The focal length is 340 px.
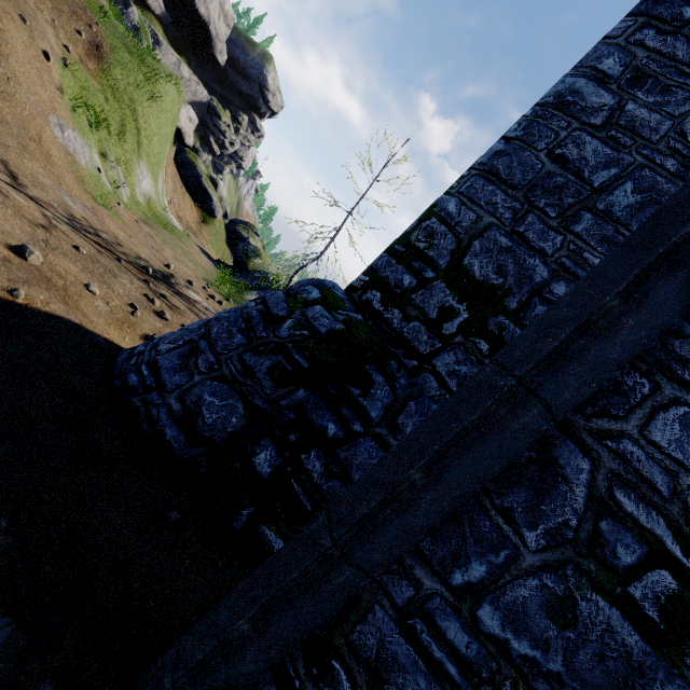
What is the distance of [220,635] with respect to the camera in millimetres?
2047

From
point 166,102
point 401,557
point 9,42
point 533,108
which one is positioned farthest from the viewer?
point 166,102

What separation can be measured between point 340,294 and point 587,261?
10.4 feet

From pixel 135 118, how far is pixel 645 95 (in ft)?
69.6

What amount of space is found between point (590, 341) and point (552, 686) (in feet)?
5.66

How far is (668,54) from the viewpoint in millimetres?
4465

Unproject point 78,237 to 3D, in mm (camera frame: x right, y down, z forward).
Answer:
(-5668, -2279, 7328)

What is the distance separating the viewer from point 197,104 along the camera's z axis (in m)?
65.6

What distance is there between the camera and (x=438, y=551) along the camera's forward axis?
198cm

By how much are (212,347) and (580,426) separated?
12.9 ft

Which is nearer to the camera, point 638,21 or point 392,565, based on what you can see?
point 392,565

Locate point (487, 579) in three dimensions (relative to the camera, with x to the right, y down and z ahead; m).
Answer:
(0.78, 1.28, 1.88)

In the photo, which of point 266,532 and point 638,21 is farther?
point 638,21

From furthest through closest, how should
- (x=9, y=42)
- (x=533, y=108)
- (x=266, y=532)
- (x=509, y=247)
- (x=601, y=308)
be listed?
(x=9, y=42)
(x=533, y=108)
(x=509, y=247)
(x=266, y=532)
(x=601, y=308)

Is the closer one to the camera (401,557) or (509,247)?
(401,557)

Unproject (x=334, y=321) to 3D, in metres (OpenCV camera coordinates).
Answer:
(-0.13, -0.30, 4.45)

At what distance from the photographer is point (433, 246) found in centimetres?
494

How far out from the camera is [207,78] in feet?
228

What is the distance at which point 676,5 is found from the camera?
14.9ft

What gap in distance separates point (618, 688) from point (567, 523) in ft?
2.37

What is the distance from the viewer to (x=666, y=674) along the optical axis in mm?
1597

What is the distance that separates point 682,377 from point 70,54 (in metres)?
21.1

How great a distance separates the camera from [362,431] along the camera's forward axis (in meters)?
4.15
